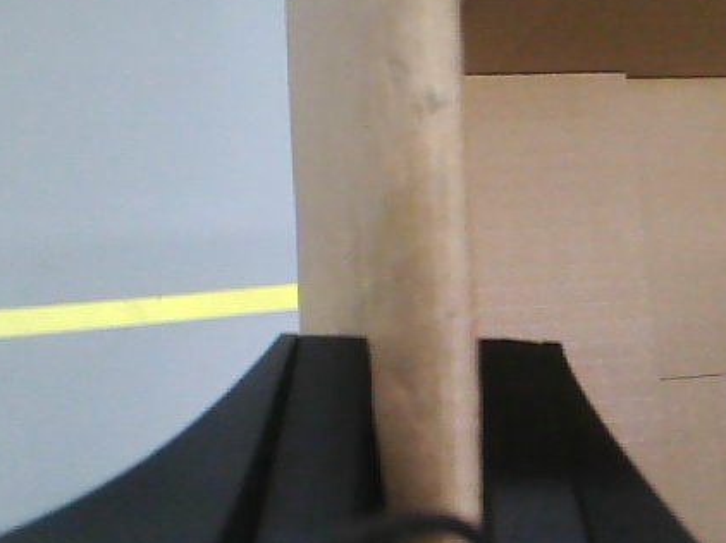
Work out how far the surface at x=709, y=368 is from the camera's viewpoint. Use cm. 33.3 cm
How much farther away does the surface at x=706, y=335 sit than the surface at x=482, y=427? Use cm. 24.4 cm
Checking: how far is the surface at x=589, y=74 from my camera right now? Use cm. 33.5 cm
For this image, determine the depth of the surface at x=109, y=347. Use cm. 127.9 cm
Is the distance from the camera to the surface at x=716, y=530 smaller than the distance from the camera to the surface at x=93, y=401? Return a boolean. True
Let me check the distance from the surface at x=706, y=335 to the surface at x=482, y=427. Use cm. 27.3 cm
